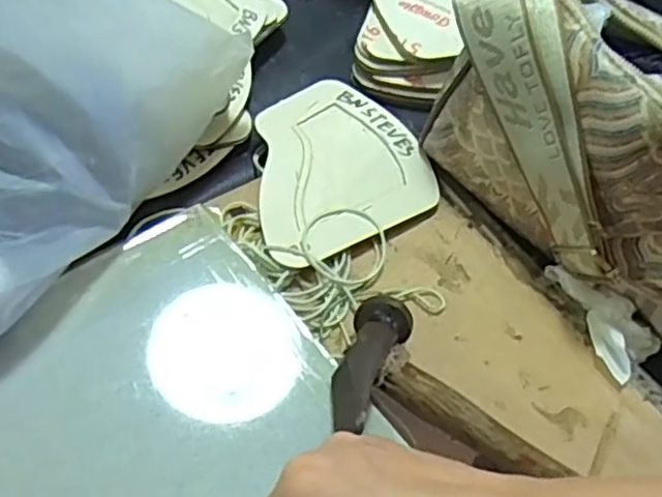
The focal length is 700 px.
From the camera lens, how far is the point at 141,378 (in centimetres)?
32.4

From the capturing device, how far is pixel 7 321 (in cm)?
30.8

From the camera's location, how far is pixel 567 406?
37.4cm

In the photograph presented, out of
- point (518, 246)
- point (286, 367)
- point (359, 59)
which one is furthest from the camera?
point (359, 59)

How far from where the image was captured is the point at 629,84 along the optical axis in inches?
13.26

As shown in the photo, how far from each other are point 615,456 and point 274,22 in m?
0.352

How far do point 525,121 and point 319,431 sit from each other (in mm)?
193

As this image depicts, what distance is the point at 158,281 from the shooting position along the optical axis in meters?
0.354

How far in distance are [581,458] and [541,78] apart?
0.195m

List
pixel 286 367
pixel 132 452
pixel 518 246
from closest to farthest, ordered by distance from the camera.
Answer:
pixel 132 452, pixel 286 367, pixel 518 246

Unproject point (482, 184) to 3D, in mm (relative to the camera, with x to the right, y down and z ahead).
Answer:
(92, -39, 423)

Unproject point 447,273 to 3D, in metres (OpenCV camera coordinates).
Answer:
(0.068, 0.015, 0.409)

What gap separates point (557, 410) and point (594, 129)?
0.484 feet

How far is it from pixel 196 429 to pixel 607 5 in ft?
0.977

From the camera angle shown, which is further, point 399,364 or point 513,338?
point 513,338

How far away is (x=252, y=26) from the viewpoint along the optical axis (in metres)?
0.480

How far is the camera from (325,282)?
387 millimetres

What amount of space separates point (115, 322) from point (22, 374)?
0.153 feet

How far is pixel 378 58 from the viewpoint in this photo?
488mm

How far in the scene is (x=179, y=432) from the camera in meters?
0.315

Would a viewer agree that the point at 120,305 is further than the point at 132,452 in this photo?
Yes

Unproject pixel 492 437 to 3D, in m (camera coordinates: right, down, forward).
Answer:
(0.076, 0.089, 0.330)
